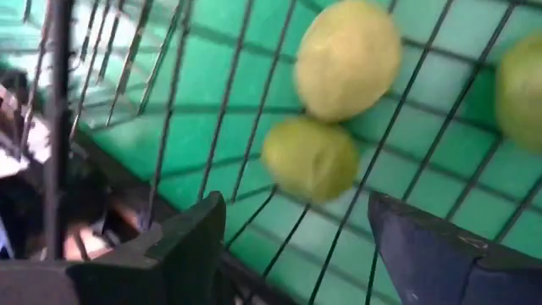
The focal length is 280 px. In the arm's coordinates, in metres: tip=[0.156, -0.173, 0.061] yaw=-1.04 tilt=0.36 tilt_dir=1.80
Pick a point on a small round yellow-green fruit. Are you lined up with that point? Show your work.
Small round yellow-green fruit: at (518, 106)
Spot straight below the gripper: (317, 174)
Gap right in the picture ~ 0.082 m
Gap up in the picture ~ 0.037 m
Picture right, in the arm's axes = (cos(yaw), sin(yaw)) = (cos(-1.04), sin(-1.04)) = (0.506, -0.862)
Picture up, in the arm's axes = (-sin(yaw), cos(yaw)) = (0.862, 0.506)
Move = gap right * picture right + gap up * picture up = 0.082 * (0.506, -0.862) + 0.037 * (0.862, 0.506) = (0.073, -0.052) m
New position = tip + move = (0.156, -0.173) + (0.073, -0.052) = (0.229, -0.225) m
Length of the move = sqrt(0.073**2 + (-0.052)**2) = 0.090 m
Lined up (within 0.02 m)? 0.090 >= 0.02, so no
